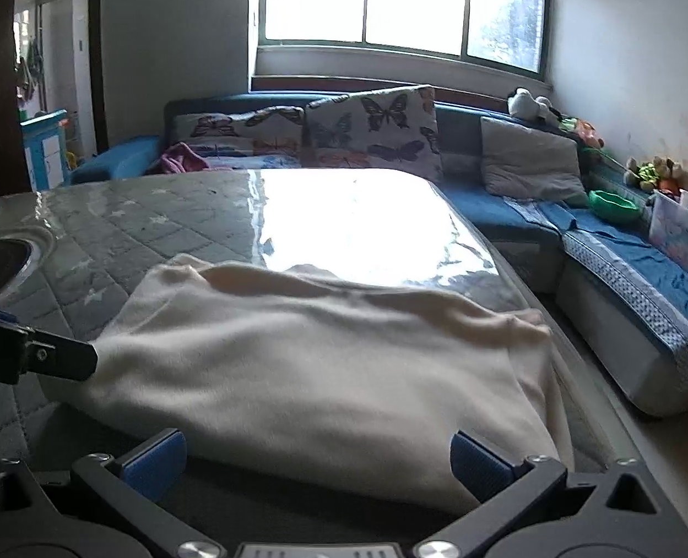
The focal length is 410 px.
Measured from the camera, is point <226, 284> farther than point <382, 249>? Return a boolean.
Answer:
false
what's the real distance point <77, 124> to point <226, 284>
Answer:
Around 450.5 centimetres.
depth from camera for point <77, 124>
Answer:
Around 345.6 centimetres.
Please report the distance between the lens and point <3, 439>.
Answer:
Somewhere near 15.7 centimetres.
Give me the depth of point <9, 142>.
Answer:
It's roughly 183.3 centimetres from the lens.
